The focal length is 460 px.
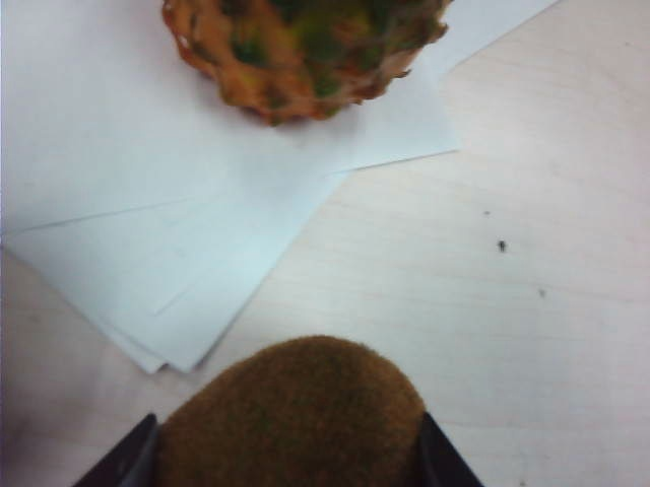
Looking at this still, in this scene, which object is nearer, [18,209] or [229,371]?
[229,371]

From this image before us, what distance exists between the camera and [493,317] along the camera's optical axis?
0.172 meters

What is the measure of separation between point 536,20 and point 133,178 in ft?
0.695

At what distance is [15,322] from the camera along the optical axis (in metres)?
0.130

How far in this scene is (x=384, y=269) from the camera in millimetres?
167

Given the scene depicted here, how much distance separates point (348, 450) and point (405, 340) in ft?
0.258

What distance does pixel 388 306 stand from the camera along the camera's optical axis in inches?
6.39

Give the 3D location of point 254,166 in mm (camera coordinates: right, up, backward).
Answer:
(-27, 27, -166)

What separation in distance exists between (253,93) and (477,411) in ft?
0.426

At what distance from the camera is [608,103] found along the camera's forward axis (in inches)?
9.09

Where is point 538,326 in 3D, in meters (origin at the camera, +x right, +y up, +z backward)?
(0.079, -0.032, -0.176)

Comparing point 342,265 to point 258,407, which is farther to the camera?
point 342,265

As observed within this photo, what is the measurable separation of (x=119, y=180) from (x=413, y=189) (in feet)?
0.349

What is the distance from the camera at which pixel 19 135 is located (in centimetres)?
14.7

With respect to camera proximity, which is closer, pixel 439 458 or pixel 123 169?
pixel 439 458

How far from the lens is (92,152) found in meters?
0.152

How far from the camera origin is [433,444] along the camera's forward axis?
0.087 m

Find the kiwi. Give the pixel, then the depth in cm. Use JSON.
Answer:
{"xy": [293, 410], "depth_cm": 9.0}
